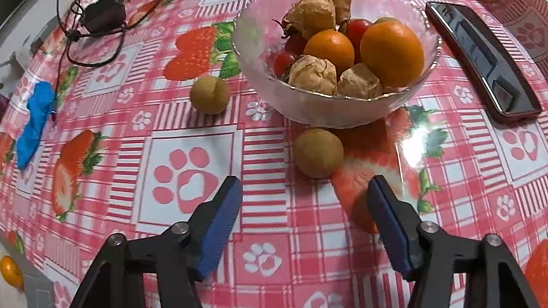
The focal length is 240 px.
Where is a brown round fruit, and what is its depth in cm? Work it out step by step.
Position in the image: (317, 149)
Edge pixels: (299, 135), (335, 169)
Size in the image = sqrt((335 - 299)^2 + (169 - 135)^2) = 50 px
Actual size ≈ 2.5 cm
Distance = focal length * actual size / size in the image = 240 * 2.5 / 50 = 12.0 cm
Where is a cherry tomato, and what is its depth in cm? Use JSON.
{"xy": [285, 58], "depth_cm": 15.2}
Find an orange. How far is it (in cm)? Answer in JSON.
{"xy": [391, 49], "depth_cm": 10.8}
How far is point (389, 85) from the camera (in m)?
0.12
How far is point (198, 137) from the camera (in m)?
0.15
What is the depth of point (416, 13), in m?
0.14
